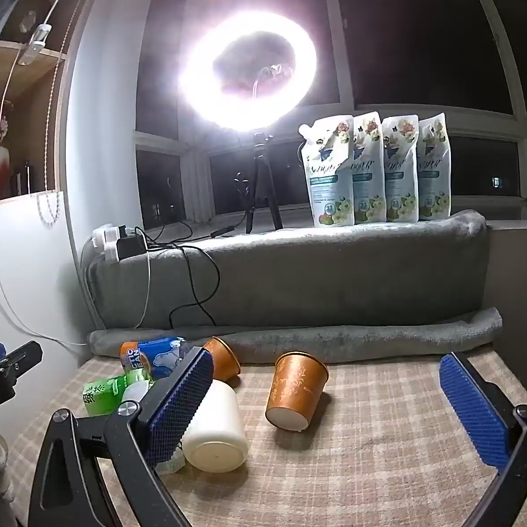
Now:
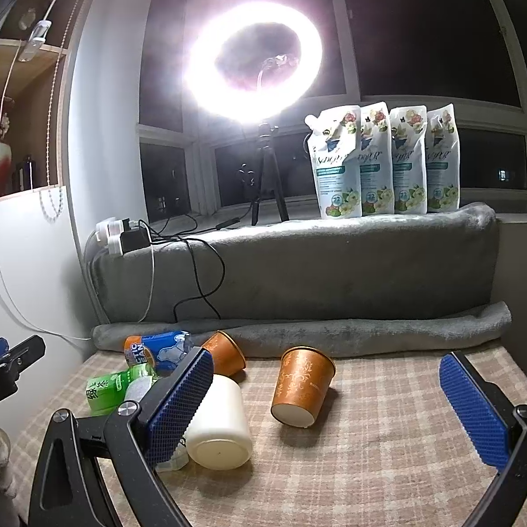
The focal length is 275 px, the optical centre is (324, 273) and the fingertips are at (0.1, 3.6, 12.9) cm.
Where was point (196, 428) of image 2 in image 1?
[193, 431]
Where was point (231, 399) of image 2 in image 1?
[227, 404]
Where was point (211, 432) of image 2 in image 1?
[208, 435]
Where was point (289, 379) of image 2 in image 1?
[284, 383]
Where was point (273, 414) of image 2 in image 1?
[268, 418]
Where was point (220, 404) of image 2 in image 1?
[216, 408]
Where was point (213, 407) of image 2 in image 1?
[209, 411]
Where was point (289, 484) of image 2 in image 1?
[284, 486]
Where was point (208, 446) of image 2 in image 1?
[205, 449]
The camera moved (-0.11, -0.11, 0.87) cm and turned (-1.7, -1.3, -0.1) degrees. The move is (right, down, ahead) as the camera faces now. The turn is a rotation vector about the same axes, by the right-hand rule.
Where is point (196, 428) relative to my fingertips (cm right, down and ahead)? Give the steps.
Match in image 1: (193, 431)
Lens distortion: too large to triangulate
Depth by eye: about 21.6 cm
Right of the camera: about -12.6 cm
Down from the camera: about 15.1 cm
From the fingertips = (right, down, depth) - fingertips = (-12.6, 15.1, 21.6) - (0.1, 3.6, 12.9) = (-12.7, 11.5, 8.7) cm
Between the fingers? no
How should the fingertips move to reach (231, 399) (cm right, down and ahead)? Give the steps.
Match in image 1: (227, 404)
Lens distortion: too large to triangulate
Depth by eye: about 27.0 cm
Right of the camera: about -10.4 cm
Down from the camera: about 14.0 cm
From the fingertips = (right, down, depth) - fingertips = (-10.4, 14.0, 27.0) - (0.1, 3.6, 12.9) = (-10.5, 10.4, 14.1) cm
Between the fingers? no
